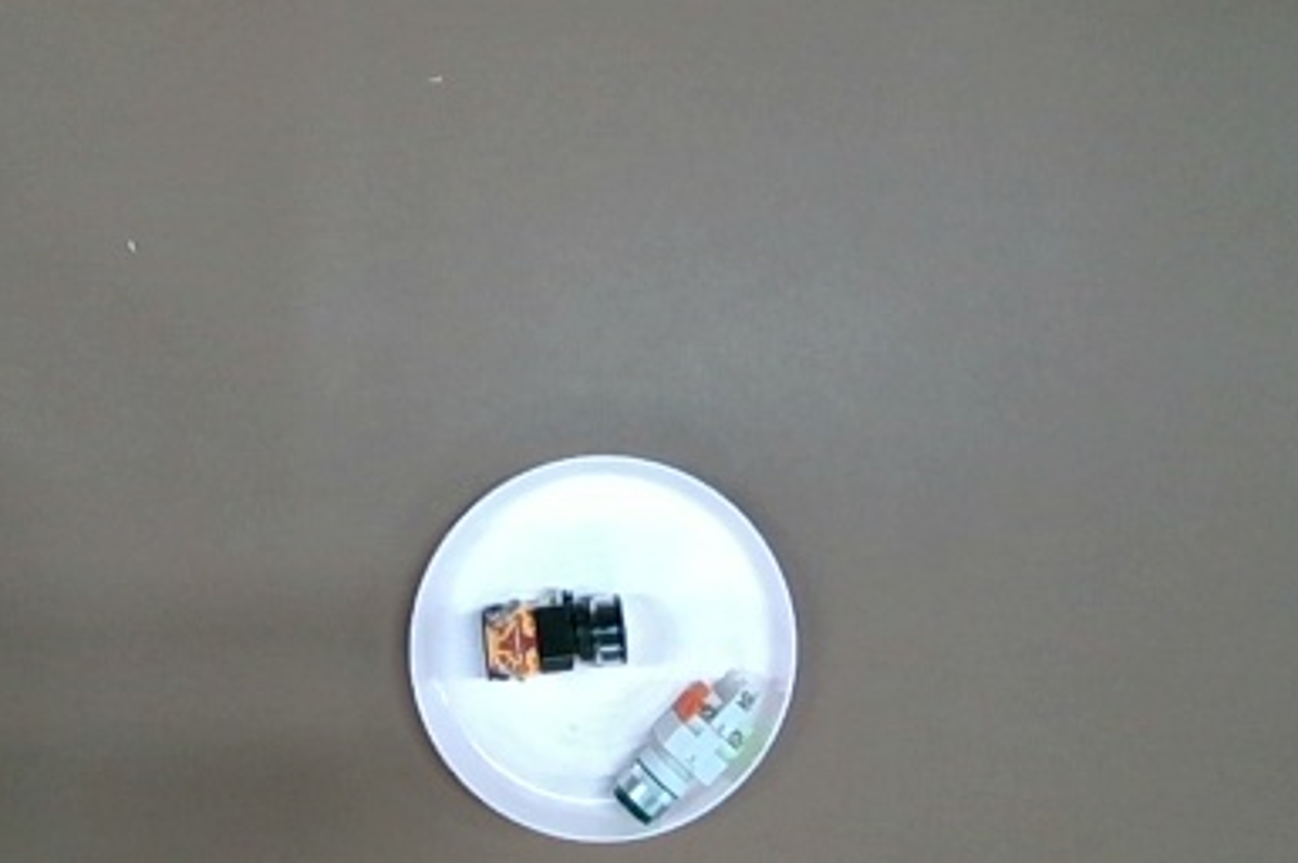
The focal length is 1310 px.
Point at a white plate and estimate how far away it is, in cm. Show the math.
Pixel: (632, 527)
Edge pixels: (467, 784), (739, 512)
Apparent size = sqrt((739 - 467)^2 + (784 - 512)^2) = 385 px
True size: about 18.4 cm
Depth = focal length * true size / apparent size = 1310 * 18.4 / 385 = 62.6 cm
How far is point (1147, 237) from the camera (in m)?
0.638
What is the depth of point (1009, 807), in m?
0.643
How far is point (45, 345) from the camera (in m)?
0.630
